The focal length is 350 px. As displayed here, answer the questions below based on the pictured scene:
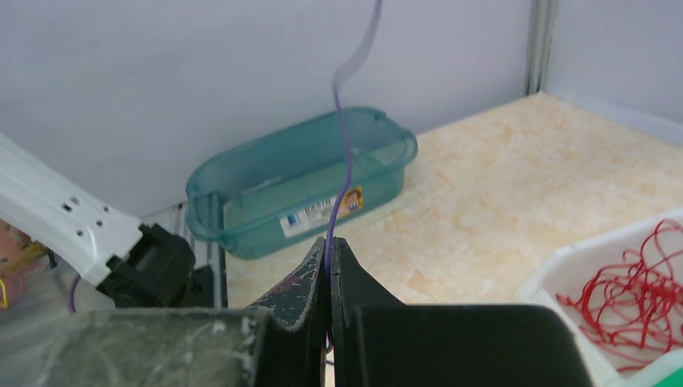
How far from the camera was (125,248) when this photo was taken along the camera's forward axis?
0.347 meters

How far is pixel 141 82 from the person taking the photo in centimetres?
55.7

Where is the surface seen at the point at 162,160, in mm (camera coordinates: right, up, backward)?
(-327, 65, -631)

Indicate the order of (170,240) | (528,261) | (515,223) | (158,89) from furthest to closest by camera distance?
1. (158,89)
2. (515,223)
3. (528,261)
4. (170,240)

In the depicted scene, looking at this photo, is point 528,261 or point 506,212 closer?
point 528,261

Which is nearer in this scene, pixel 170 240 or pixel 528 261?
pixel 170 240

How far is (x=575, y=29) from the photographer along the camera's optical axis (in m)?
0.650

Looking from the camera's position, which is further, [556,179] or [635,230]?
[556,179]

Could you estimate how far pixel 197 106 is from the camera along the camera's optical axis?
0.601m

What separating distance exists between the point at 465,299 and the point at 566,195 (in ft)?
0.769

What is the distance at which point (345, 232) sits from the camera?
1.738ft

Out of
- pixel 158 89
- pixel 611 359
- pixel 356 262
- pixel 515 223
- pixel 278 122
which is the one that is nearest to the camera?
pixel 356 262

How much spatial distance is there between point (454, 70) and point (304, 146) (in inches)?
13.61

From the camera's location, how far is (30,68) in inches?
19.81

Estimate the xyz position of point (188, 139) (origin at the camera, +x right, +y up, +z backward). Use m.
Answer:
(-0.276, 0.102, -0.626)

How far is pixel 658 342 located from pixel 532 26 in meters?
0.625

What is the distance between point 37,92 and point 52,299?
0.320 meters

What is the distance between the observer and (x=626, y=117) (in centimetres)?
60.3

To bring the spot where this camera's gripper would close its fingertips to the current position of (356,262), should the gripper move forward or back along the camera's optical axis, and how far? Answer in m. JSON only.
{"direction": "back", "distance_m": 0.037}

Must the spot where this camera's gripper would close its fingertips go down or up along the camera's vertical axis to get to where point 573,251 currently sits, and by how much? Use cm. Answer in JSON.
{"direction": "down", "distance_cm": 3.2}

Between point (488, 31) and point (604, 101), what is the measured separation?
25.3 cm

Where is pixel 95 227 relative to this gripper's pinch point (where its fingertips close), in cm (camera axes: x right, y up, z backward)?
(-23.6, -1.1, -18.7)

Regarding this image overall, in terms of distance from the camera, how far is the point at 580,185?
50.1 centimetres

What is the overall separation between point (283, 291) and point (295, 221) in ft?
1.334

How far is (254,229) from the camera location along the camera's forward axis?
1.555 feet

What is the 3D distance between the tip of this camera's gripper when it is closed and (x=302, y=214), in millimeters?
342

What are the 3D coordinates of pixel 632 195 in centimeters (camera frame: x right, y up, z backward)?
(39.4, 0.1, -46.6)
